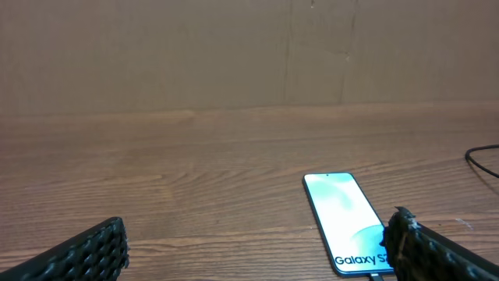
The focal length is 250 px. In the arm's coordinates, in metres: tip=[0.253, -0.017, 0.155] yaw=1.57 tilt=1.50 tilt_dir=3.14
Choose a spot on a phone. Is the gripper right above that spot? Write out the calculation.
Phone: pixel (348, 222)
Spot straight below the gripper: below the picture
Gap right in the picture ≈ 0.122 m
Gap up in the picture ≈ 0.148 m
Picture right, in the arm's axes = (cos(yaw), sin(yaw)) = (cos(1.57), sin(1.57)) = (0.001, 1.000)
Picture up, in the arm's axes = (-sin(yaw), cos(yaw)) = (-1.000, 0.001)
Move = gap right · picture right + gap up · picture up = 0.122 · (0.001, 1.000) + 0.148 · (-1.000, 0.001) = (-0.148, 0.122) m
Goal = tip + move = (0.253, -0.017) + (-0.148, 0.122) = (0.105, 0.105) m
Distance to move = √((-0.148)² + 0.122²) = 0.192 m
Lined up (within 0.02 m)? 0.192 ≥ 0.02, so no
